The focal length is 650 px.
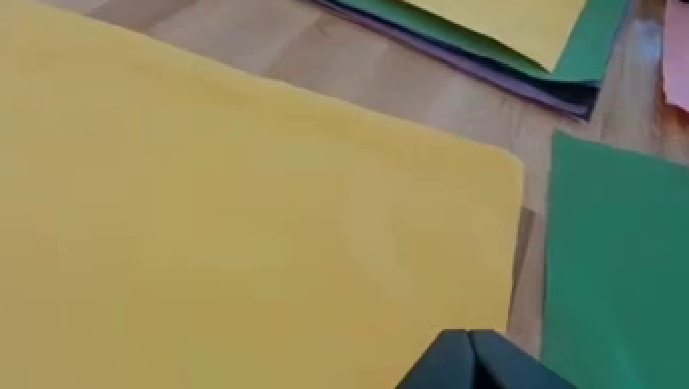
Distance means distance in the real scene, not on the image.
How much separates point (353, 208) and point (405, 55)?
0.148 m

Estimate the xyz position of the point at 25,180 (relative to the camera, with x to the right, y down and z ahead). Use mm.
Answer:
(-116, -4, 253)

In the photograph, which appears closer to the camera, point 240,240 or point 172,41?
point 240,240

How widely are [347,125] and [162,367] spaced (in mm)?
158

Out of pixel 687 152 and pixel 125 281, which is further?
pixel 687 152

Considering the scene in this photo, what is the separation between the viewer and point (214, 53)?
34.8cm

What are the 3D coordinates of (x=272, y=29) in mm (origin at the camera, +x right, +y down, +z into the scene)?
(-39, -91, 379)

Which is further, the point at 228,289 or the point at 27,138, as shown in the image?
the point at 27,138

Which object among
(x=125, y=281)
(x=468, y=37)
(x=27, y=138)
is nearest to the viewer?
(x=125, y=281)

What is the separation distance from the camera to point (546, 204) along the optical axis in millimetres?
305

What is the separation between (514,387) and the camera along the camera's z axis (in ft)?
0.257

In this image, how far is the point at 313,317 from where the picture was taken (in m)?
0.228

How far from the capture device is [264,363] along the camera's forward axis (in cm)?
21.0

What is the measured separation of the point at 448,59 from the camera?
393 millimetres

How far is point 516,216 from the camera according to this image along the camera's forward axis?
0.294 metres

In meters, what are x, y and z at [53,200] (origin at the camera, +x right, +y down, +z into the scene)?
(-0.104, 0.003, 0.248)

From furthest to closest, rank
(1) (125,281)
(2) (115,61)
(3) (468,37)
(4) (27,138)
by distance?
(3) (468,37) → (2) (115,61) → (4) (27,138) → (1) (125,281)

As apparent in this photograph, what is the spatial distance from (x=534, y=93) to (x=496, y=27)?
67 mm

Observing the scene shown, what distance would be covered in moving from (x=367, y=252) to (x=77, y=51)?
0.172 meters

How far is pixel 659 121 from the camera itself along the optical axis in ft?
1.300

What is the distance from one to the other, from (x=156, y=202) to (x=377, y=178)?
9.4cm

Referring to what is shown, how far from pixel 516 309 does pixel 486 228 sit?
4.6 cm

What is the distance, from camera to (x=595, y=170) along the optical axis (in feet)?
1.105
